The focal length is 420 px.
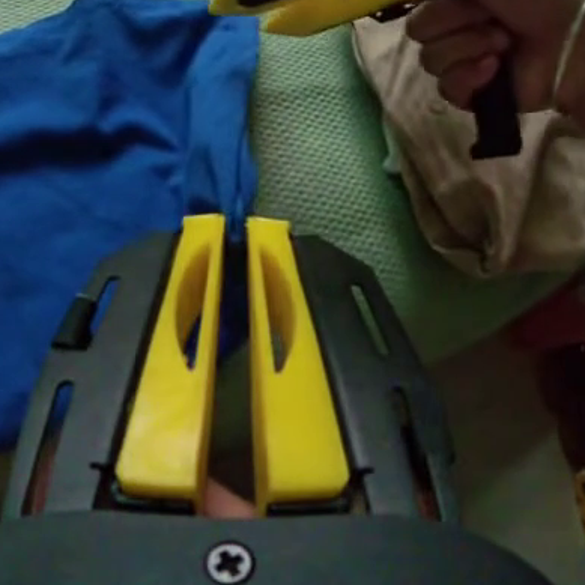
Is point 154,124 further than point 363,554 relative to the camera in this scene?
Yes

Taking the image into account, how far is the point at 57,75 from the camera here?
0.33 metres

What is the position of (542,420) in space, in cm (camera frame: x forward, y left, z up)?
(138.9, -92.3, -48.3)

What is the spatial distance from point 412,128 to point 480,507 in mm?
1252

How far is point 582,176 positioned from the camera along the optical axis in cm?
36.3

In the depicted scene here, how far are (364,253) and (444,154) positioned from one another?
0.12 meters

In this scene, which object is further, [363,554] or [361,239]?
[361,239]

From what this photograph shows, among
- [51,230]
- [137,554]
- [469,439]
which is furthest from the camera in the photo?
[469,439]

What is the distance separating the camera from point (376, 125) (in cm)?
46.8

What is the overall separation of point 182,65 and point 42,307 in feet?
0.91

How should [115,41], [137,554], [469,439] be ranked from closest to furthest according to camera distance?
[137,554] < [115,41] < [469,439]

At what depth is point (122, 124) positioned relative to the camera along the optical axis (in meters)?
0.34

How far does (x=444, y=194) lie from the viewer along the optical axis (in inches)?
14.59

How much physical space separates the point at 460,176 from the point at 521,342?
1.27 metres

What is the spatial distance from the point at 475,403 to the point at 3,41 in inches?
56.48

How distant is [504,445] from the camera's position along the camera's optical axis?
127.8cm

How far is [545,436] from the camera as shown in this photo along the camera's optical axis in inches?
54.18

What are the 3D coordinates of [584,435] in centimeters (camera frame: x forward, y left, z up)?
(137.8, -112.6, -56.7)

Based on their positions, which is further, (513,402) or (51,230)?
(513,402)

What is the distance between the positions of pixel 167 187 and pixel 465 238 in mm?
278

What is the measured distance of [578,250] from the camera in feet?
1.19

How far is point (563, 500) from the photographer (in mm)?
1343

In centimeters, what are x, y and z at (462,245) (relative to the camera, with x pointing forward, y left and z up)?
(38.3, -16.2, 4.1)
